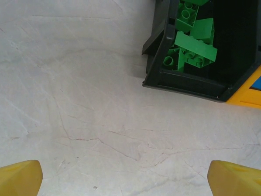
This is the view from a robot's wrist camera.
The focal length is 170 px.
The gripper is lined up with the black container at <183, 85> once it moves 2.9 in to the right and 0.1 in up.
